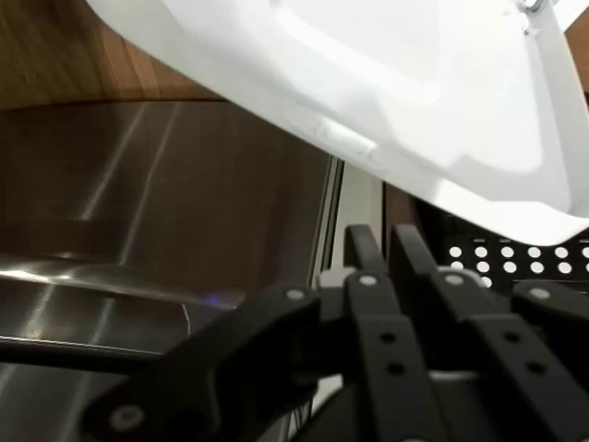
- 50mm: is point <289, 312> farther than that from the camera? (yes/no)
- Yes.
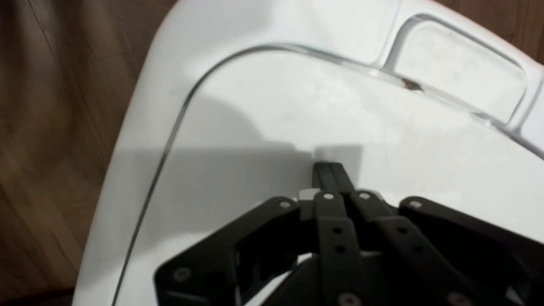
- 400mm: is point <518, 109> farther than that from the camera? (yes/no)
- No.
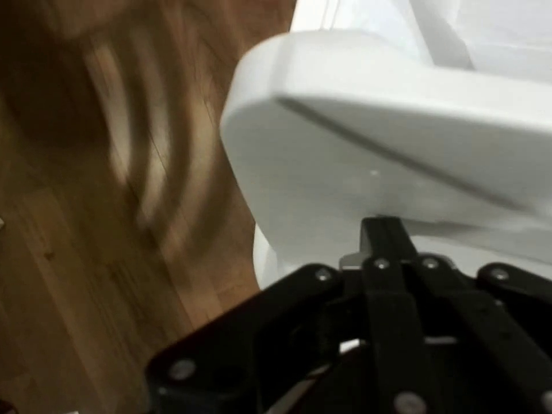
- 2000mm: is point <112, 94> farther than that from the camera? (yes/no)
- No.
